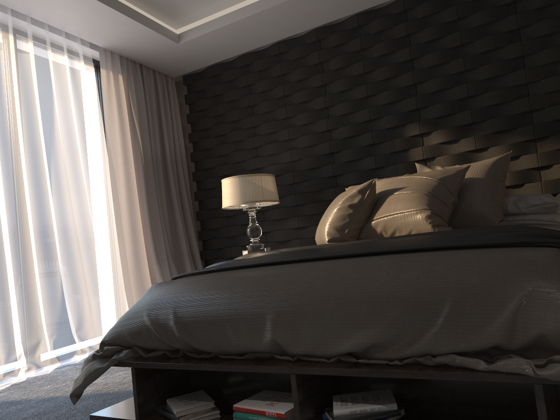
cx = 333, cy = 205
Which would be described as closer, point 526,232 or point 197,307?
point 526,232

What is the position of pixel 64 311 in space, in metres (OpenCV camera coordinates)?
(-1.89, 0.75, 3.39)

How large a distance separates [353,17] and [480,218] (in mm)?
2154

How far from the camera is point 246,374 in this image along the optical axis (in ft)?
6.88

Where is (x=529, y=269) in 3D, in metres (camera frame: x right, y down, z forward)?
(0.58, 0.19, 1.42)

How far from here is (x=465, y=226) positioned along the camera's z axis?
2.83m

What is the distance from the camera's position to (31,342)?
3.17 metres

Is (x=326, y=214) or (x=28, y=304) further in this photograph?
(x=28, y=304)

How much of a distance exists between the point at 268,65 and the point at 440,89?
165 cm

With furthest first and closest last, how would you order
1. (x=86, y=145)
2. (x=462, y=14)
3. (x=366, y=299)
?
1. (x=86, y=145)
2. (x=462, y=14)
3. (x=366, y=299)

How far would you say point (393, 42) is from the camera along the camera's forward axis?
12.6 feet

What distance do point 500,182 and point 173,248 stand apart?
9.89 ft

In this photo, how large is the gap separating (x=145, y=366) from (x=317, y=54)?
301 cm

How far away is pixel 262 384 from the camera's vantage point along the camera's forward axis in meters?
2.06

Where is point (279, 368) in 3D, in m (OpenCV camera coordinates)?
(-0.19, 0.56, 1.65)

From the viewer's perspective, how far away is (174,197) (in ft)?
15.0

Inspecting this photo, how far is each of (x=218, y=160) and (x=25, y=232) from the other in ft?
6.20

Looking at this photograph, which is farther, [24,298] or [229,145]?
[229,145]

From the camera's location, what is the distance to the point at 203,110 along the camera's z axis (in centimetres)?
484

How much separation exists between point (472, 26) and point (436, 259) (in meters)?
2.56

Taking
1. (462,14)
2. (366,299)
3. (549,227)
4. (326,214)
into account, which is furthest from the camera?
(462,14)

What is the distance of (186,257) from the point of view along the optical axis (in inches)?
178

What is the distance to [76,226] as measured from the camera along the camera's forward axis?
3659 mm
